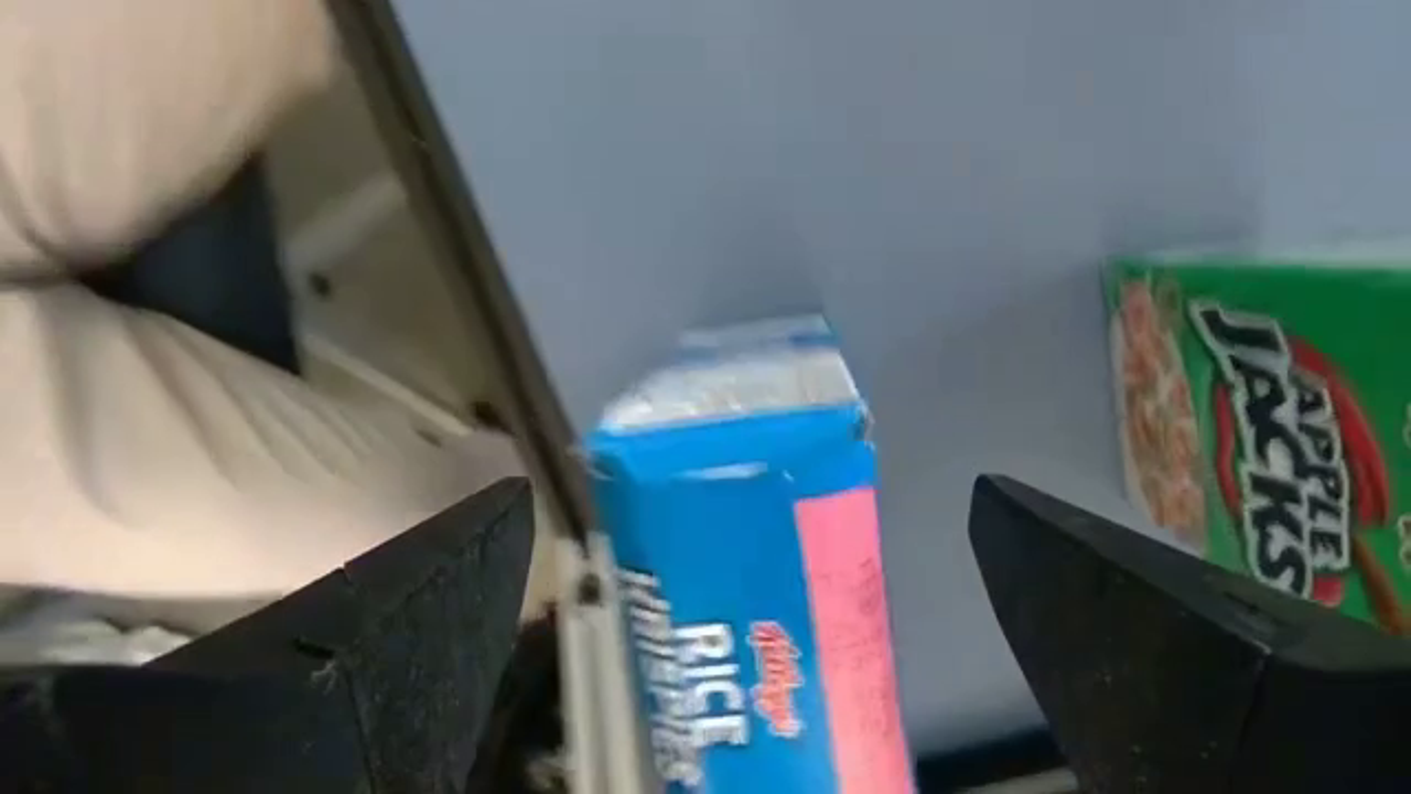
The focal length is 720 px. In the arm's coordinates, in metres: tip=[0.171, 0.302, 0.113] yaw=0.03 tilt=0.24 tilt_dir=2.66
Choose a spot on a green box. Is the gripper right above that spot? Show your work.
Green box: pixel (1268, 477)
Going straight down, the gripper lands at: (766, 522)
Error right in the picture: about 0.093 m
Error up in the picture: about -0.003 m
Picture right, in the arm's axes = (cos(yaw), sin(yaw)) = (cos(0.03), sin(0.03)) = (1.000, 0.030)
Picture up, in the arm's axes = (-sin(yaw), cos(yaw)) = (-0.030, 1.000)
Move = error right * picture right + error up * picture up = 0.093 * (1.000, 0.030) + (-0.003) * (-0.030, 1.000) = (0.093, 0.000) m
New position = tip + move = (0.171, 0.302) + (0.093, 0.000) = (0.264, 0.302) m
Length of the move = sqrt(0.093^2 + 0.000^2) = 0.093 m
Lined up (within 0.02 m)? 0.093 >= 0.02, so no
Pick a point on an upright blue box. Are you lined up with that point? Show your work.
Upright blue box: pixel (739, 561)
Going straight down, the gripper lands at: (766, 522)
Error right in the picture: about -0.003 m
Error up in the picture: about -0.006 m
Picture right, in the arm's axes = (cos(yaw), sin(yaw)) = (cos(0.03), sin(0.03)) = (1.000, 0.030)
Picture up, in the arm's axes = (-sin(yaw), cos(yaw)) = (-0.030, 1.000)
Move = error right * picture right + error up * picture up = -0.003 * (1.000, 0.030) + (-0.006) * (-0.030, 1.000) = (-0.003, -0.006) m
New position = tip + move = (0.171, 0.302) + (-0.003, -0.006) = (0.168, 0.296) m
Length of the move = sqrt((-0.003)^2 + (-0.006)^2) = 0.007 m
Lined up (within 0.02 m)? 0.007 < 0.02, so yes
